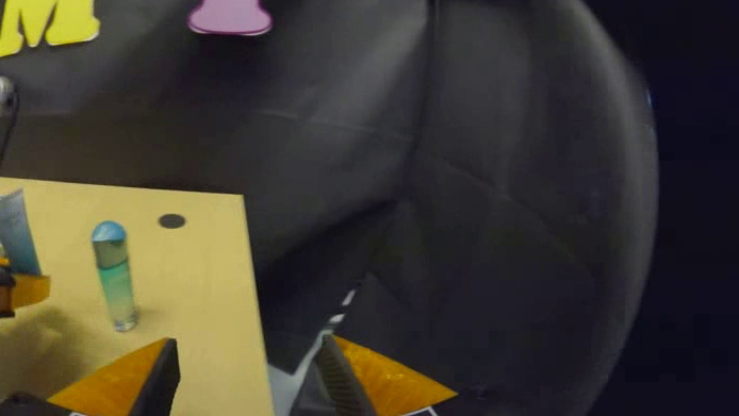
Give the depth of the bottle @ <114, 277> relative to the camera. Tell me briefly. The bottle @ <114, 277> is at a depth of 0.291 m.
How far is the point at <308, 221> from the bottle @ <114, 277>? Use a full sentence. As the crow flies, the point at <308, 221> to the bottle @ <114, 277> is 0.623 m.
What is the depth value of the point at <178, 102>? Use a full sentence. The photo places the point at <178, 102> at a depth of 0.640 m.
